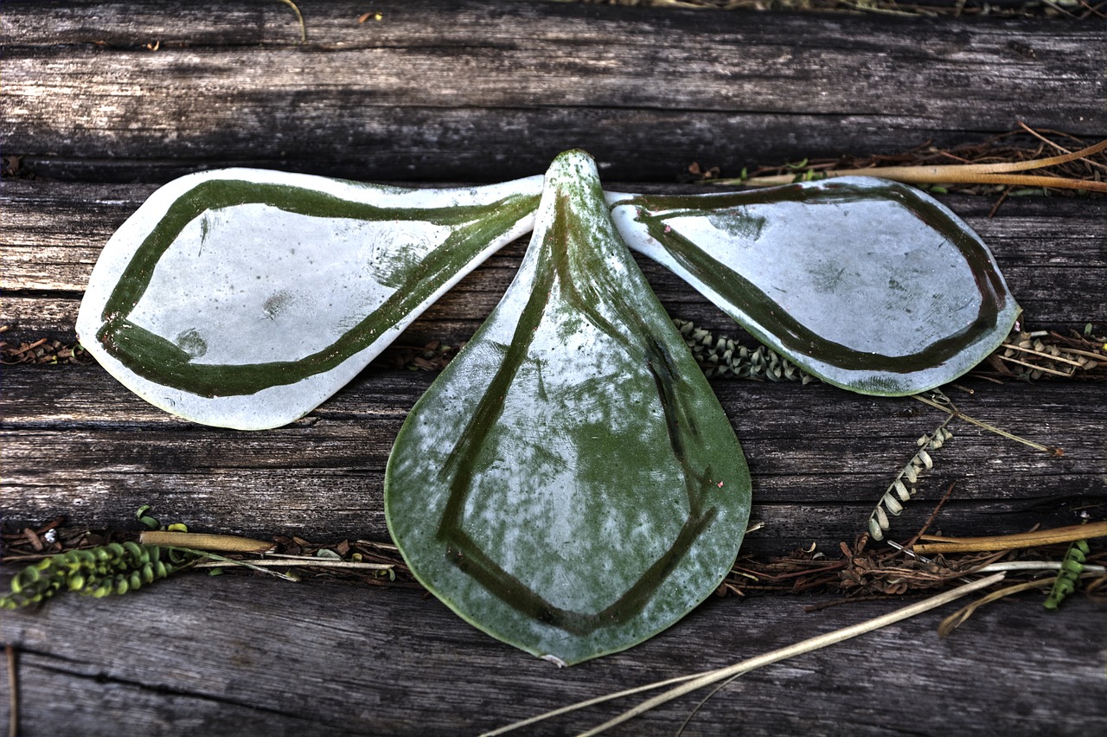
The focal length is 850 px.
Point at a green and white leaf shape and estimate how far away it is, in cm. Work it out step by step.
Position in the image: (572, 452)
Endpoints: (562, 661), (580, 157)
Apparent span = sqrt((580 - 562)^2 + (661 - 157)^2) = 504 px
Actual span ≈ 16.5 cm
Distance from the camera = focal length * actual span / apparent span = 850 * 16.5 / 504 = 27.8 cm
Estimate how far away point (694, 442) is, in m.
0.283
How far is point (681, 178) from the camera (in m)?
0.341
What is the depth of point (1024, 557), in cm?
27.9
